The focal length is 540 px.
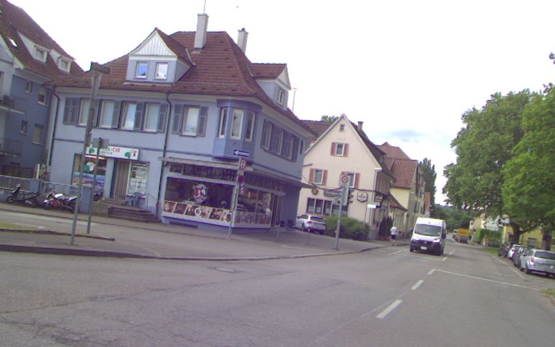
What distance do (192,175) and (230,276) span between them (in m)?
18.2

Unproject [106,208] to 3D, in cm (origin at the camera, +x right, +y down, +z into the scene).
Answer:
(-924, 181, 2846)

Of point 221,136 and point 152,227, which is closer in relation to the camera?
point 152,227

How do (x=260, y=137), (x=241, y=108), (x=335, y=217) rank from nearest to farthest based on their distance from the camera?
(x=241, y=108) → (x=260, y=137) → (x=335, y=217)

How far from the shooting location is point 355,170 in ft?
161

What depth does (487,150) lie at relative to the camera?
76.3 meters

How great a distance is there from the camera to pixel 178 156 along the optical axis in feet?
98.9

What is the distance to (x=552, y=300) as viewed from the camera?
1894 centimetres

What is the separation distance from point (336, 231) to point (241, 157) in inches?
777

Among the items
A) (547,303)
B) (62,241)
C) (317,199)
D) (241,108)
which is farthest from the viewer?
(317,199)

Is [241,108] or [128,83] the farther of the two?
[128,83]

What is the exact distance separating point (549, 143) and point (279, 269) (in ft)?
148

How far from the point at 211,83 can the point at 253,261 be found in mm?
16737

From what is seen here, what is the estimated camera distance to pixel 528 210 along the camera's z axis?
53373 mm

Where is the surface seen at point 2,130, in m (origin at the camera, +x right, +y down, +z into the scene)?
(-19.00, -2.83, 36.47)

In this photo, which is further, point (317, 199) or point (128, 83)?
point (317, 199)

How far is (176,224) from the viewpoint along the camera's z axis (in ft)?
98.1

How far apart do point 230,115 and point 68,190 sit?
11696mm

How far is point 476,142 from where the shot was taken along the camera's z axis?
76.8 metres

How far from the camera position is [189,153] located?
29.9 m

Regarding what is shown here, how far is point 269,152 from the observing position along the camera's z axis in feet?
106

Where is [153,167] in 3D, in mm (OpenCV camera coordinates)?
(-7162, -340, 30640)

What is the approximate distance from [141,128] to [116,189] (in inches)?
153
